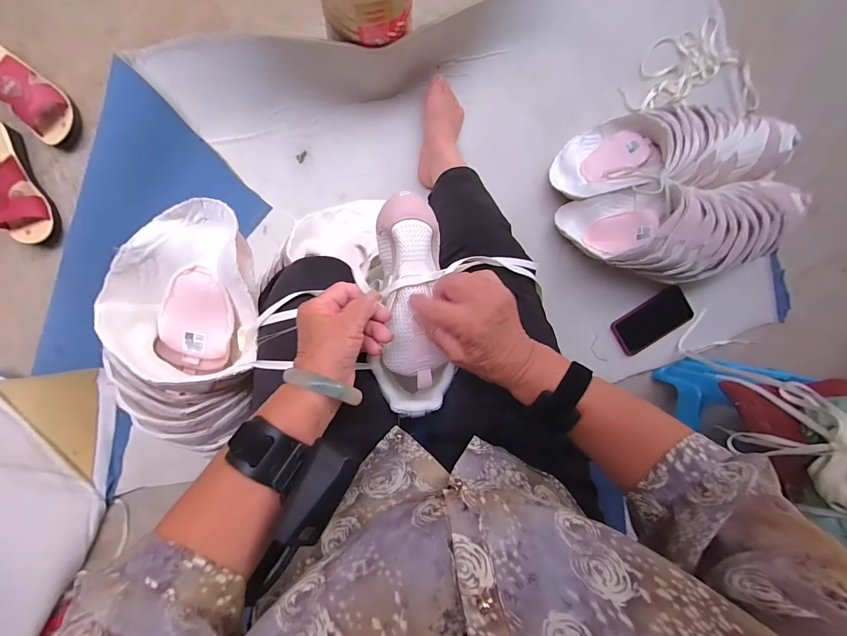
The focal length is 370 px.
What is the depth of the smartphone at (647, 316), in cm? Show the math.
Edges: (618, 342), (686, 298)
Real size across the line of sight ≈ 17.1 cm
Size in the image = √((686 − 618)² + (342 − 298)²) = 81 px
Distance from the camera = focal length × real size ÷ size in the image = 370 × 17.1 ÷ 81 = 78.1 cm
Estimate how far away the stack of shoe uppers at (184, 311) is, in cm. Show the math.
Edges: (189, 198), (188, 448)
Real size across the line of sight ≈ 28.8 cm
Size in the image = √((189 − 188)² + (448 − 198)²) = 250 px
Distance from the camera = focal length × real size ÷ size in the image = 370 × 28.8 ÷ 250 = 42.6 cm
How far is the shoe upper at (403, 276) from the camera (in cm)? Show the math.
Edges: (391, 196), (417, 416)
Real size across the line of sight ≈ 24.2 cm
Size in the image = √((417 − 391)² + (416 − 196)²) = 222 px
Distance from the camera = focal length × real size ÷ size in the image = 370 × 24.2 ÷ 222 = 40.3 cm
